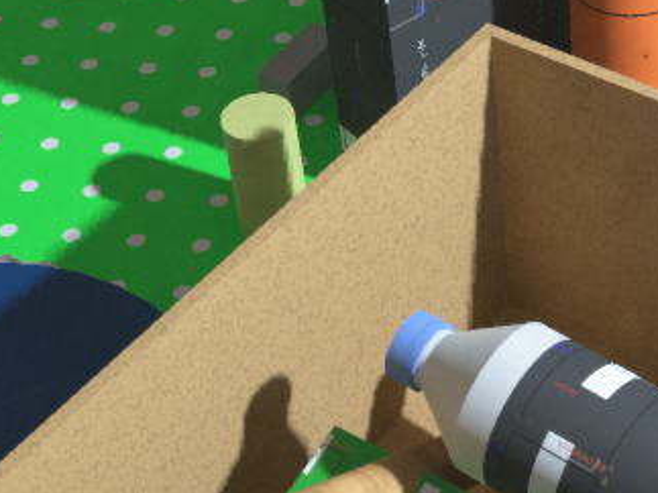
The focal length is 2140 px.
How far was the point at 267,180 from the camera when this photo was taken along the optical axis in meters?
1.088

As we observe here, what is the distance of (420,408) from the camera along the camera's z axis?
1.017 m

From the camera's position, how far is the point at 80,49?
1259 mm

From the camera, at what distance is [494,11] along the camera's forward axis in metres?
1.088

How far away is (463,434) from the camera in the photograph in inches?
31.83

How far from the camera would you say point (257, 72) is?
1.226 meters

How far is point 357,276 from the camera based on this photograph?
0.934 m
